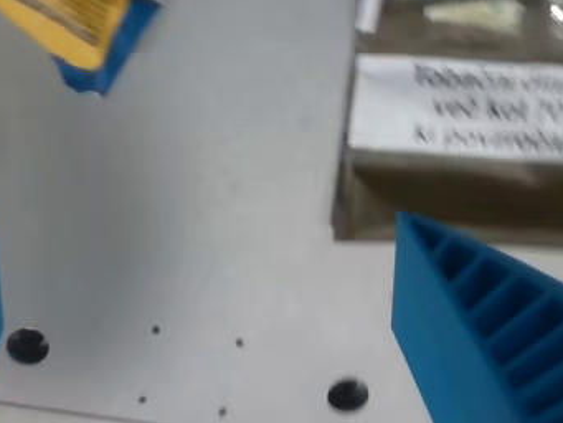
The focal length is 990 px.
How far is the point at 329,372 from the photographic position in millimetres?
435

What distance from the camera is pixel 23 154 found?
0.382 meters

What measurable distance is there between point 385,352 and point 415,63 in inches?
5.06

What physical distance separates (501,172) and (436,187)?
25 millimetres

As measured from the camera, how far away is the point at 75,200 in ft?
1.285

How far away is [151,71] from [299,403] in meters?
0.164

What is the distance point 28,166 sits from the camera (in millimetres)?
384

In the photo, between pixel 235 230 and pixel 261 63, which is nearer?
pixel 261 63

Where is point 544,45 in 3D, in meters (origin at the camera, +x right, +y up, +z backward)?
(0.095, 0.060, -0.374)

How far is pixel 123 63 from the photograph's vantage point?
13.62 inches

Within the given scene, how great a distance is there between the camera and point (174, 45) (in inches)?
14.54

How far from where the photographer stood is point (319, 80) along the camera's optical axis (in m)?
0.379

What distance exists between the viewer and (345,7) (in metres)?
0.369

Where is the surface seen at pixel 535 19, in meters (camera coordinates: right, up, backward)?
(0.090, 0.069, -0.368)

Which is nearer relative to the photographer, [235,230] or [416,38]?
[416,38]

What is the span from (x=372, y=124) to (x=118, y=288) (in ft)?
0.406

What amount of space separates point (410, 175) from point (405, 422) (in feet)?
0.395

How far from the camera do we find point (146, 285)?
410 millimetres

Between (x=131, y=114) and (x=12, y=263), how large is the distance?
0.082 m

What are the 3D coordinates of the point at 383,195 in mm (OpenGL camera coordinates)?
(40, 6, -396)

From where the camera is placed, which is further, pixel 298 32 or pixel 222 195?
pixel 222 195
